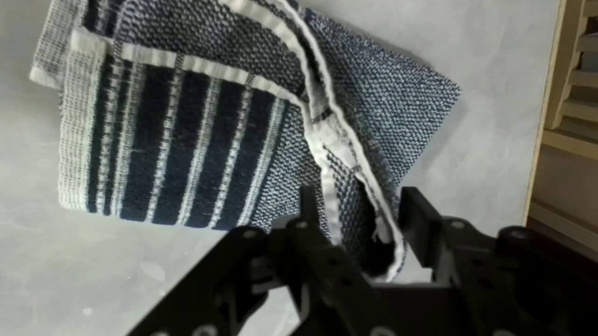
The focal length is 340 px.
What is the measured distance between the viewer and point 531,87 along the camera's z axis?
321 mm

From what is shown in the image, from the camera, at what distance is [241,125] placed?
0.688 ft

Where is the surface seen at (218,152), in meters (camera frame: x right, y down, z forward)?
(-0.050, -0.011, 0.212)

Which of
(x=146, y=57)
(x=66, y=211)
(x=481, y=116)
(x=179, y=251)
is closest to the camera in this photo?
(x=146, y=57)

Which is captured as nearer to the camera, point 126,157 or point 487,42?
point 126,157

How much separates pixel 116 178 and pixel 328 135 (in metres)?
0.126

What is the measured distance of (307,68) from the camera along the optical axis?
199 millimetres

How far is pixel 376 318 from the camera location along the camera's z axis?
73 mm

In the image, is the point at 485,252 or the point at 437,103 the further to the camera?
the point at 437,103

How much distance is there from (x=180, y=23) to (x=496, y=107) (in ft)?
0.921

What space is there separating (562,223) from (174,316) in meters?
0.976

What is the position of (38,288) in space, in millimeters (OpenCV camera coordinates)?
(-186, 85, 245)

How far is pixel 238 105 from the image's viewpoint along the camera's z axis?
204 mm

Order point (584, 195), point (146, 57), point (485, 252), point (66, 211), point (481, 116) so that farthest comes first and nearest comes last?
point (584, 195) → point (481, 116) → point (66, 211) → point (146, 57) → point (485, 252)

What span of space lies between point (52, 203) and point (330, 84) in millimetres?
196

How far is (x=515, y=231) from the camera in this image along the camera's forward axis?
120 millimetres

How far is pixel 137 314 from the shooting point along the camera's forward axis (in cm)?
27.8

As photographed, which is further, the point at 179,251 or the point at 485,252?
the point at 179,251

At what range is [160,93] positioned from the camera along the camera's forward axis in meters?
0.187

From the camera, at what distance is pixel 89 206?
203mm

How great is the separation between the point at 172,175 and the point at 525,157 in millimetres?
344

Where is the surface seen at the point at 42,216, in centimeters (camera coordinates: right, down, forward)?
(-17.0, 3.1, 22.7)

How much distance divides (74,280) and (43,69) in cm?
15.4
